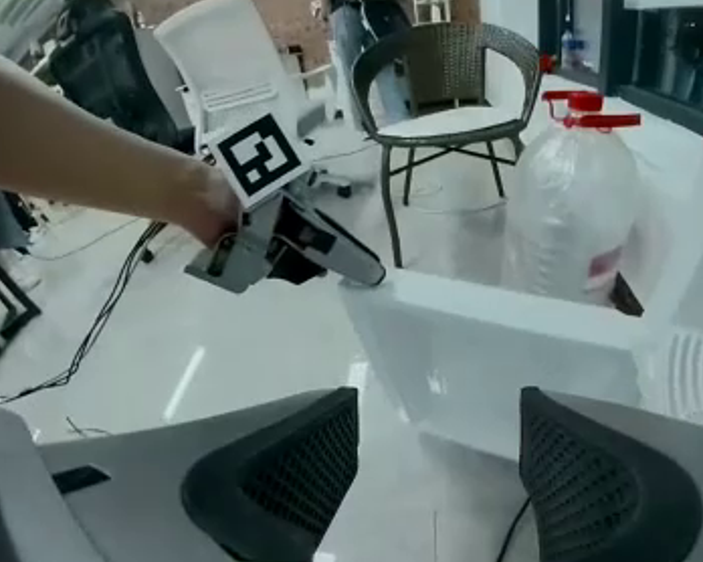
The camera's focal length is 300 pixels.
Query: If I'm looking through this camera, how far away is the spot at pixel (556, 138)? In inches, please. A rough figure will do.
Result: 16 in.
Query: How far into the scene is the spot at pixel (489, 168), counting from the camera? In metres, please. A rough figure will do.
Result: 1.34 m.
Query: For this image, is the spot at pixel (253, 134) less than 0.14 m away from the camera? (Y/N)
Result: N.
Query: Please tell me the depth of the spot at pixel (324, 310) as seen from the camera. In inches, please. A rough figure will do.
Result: 36 in.
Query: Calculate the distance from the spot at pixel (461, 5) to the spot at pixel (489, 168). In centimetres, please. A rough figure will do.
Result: 209 cm.
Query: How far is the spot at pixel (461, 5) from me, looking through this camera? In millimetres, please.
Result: 2008 mm.
